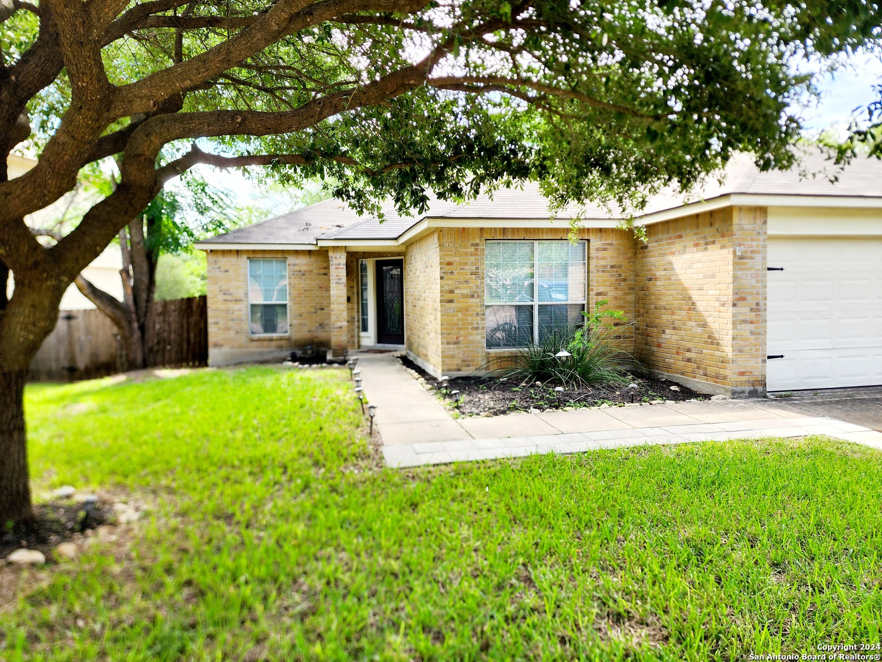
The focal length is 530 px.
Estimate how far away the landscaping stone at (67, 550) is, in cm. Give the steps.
Edge pixels: (53, 549), (78, 549)
Real size: about 14.2 cm
Apparent size = 78 - 53 = 25 px
Distance = focal length * real size / apparent size = 530 * 14.2 / 25 = 301.0 cm
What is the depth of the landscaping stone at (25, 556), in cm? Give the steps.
Edge pixels: (6, 557), (45, 557)
Real size: about 22.4 cm
Apparent size = 45 - 6 = 39 px
Distance = focal length * real size / apparent size = 530 * 22.4 / 39 = 304.4 cm
